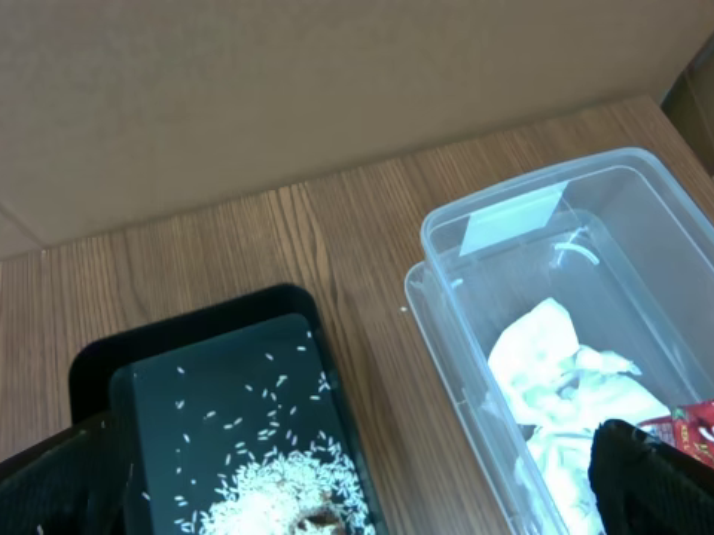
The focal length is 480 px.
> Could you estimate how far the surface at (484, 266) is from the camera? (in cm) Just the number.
43.1
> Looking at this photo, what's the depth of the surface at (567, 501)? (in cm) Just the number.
33.2
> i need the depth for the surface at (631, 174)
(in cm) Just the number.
38.2
